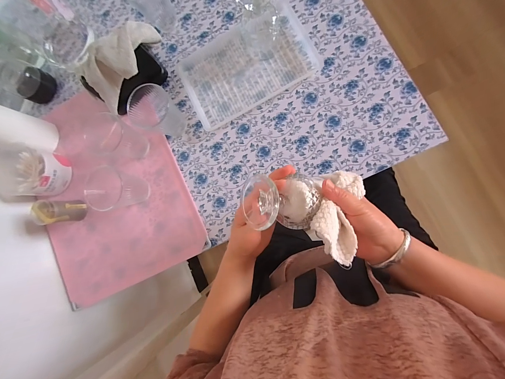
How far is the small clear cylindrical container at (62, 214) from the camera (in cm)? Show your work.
Edge pixels: (30, 212), (87, 212)
Real span ≈ 11.5 cm
Span in pixels = 87 − 30 = 57 px
Focal length ≈ 210 px
Depth = focal length × real span / span in pixels = 210 × 11.5 / 57 = 42.4 cm
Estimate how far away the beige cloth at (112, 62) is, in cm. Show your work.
Edge pixels: (150, 24), (109, 109)
Real span ≈ 17.4 cm
Span in pixels = √((150 − 109)² + (109 − 24)²) = 94 px
Depth = focal length × real span / span in pixels = 210 × 17.4 / 94 = 38.9 cm
